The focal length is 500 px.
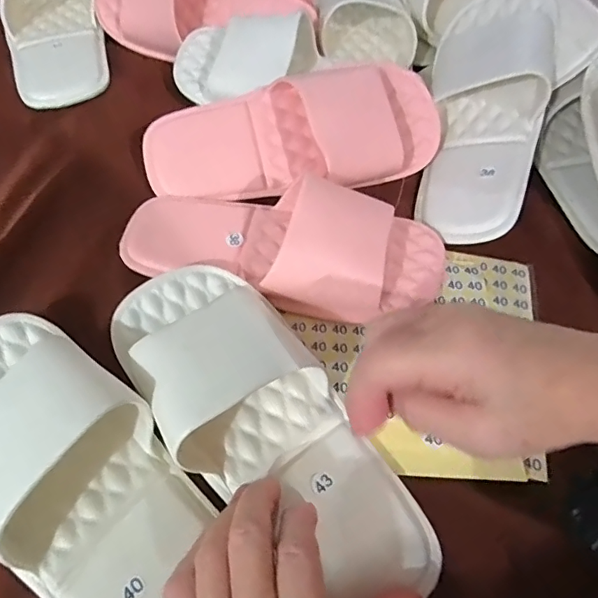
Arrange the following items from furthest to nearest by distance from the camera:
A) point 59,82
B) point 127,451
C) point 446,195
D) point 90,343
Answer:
point 59,82 > point 446,195 > point 90,343 > point 127,451

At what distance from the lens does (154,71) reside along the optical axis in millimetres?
481

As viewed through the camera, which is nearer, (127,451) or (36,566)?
(36,566)

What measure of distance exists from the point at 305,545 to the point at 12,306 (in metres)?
0.247

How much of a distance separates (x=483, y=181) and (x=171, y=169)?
24.5cm

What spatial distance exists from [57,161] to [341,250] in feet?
0.852

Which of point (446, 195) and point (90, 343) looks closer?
point (90, 343)

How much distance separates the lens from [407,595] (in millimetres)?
250

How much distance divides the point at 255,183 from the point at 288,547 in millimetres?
272

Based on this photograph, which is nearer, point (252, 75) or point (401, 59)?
point (252, 75)

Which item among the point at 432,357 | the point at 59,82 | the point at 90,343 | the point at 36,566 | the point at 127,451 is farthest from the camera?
the point at 59,82

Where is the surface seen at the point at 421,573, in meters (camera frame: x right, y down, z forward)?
(0.061, 0.138, 0.264)

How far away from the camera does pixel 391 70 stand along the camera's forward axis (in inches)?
16.18

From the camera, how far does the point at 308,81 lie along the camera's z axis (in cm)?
36.9

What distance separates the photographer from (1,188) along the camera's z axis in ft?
1.291

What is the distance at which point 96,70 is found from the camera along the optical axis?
46.4cm

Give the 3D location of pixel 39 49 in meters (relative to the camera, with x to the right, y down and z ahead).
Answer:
(-0.263, -0.253, 0.485)

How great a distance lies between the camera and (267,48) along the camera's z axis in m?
0.424

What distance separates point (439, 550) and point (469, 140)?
1.010 feet

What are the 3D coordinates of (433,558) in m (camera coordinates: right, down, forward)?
(0.069, 0.134, 0.272)

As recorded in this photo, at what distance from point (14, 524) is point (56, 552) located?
2.7cm

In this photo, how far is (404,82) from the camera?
410 mm

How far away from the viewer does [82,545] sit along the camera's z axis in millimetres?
259
